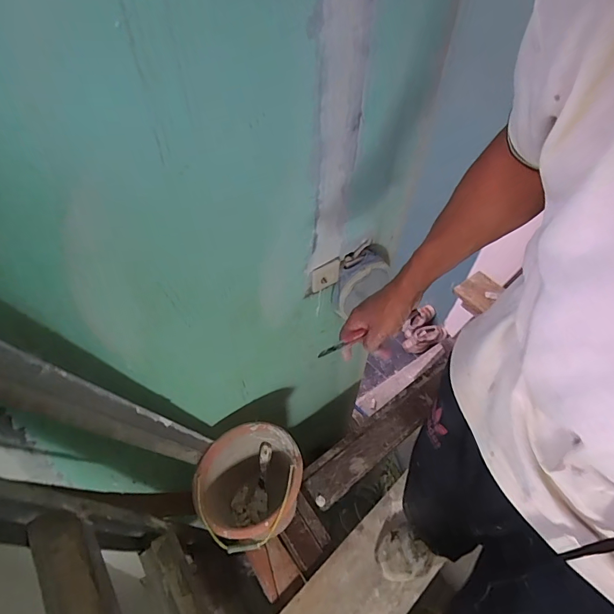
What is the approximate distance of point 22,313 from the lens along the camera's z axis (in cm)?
62.4

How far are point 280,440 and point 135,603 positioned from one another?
101.7 centimetres

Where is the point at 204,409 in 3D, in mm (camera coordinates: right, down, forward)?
(-288, 286, 1126)

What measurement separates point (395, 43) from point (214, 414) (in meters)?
1.00

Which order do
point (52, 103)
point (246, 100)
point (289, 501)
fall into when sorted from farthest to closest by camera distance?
point (289, 501)
point (246, 100)
point (52, 103)

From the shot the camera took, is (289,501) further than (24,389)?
Yes

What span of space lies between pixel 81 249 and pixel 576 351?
663 mm

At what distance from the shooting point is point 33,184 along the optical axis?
52.6 cm

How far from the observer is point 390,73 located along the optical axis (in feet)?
2.44

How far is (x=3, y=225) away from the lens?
533 mm

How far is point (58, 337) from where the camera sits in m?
0.69

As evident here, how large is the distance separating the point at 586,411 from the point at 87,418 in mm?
729

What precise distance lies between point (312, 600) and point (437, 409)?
72.8cm

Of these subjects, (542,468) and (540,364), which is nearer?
(540,364)

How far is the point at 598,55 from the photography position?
18.1cm

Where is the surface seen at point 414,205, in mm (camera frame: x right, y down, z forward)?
(288, -274, 1083)

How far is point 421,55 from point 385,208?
1.142ft

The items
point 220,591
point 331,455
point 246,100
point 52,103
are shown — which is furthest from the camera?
point 331,455

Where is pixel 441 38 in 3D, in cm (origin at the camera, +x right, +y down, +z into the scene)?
(25.6, -50.9, 76.4)

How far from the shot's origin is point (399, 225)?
1104 millimetres

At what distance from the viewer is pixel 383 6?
2.098 ft

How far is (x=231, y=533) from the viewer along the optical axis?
94.2 centimetres

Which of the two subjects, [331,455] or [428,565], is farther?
[331,455]
